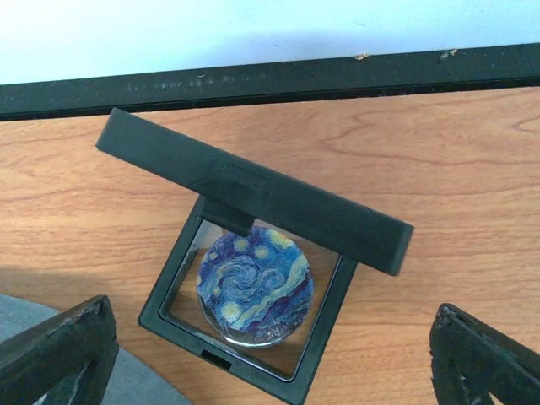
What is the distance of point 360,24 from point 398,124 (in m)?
0.059

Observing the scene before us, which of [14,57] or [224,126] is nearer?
[224,126]

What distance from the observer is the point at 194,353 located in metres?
0.122

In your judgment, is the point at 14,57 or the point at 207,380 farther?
the point at 14,57

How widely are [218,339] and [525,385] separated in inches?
3.80

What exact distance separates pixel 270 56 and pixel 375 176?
8.8 cm

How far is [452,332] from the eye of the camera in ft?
0.277

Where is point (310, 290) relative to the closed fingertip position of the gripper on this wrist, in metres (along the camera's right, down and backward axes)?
(0.013, 0.000, -0.025)

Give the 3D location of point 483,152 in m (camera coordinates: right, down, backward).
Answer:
(0.092, -0.021, -0.141)

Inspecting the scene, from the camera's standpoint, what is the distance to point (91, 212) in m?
0.150

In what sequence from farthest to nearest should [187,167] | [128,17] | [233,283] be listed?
1. [128,17]
2. [233,283]
3. [187,167]

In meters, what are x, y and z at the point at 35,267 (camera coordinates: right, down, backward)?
(-0.105, 0.030, -0.146)

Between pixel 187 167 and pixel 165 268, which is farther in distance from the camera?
pixel 165 268

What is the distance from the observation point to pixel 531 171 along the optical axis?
13.7cm

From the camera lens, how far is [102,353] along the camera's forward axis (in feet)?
0.295

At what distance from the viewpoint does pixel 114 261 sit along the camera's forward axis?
0.470 ft

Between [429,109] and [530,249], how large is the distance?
70mm

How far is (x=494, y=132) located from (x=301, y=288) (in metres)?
0.109

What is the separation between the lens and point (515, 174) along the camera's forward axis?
0.450ft

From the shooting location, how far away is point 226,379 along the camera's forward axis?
127 mm

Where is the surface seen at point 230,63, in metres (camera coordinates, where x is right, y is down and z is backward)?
(-0.021, -0.076, -0.181)

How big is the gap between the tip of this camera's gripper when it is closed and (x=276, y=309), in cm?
2.4

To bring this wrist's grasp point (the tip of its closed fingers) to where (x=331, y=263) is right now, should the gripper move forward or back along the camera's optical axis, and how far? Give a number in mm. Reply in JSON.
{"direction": "forward", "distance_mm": 39}

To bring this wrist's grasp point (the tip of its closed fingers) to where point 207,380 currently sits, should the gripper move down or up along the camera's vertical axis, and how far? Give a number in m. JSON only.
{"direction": "down", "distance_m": 0.037}

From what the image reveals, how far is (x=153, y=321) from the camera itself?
12.6 centimetres

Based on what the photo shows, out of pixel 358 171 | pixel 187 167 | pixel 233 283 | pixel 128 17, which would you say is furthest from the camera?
pixel 128 17
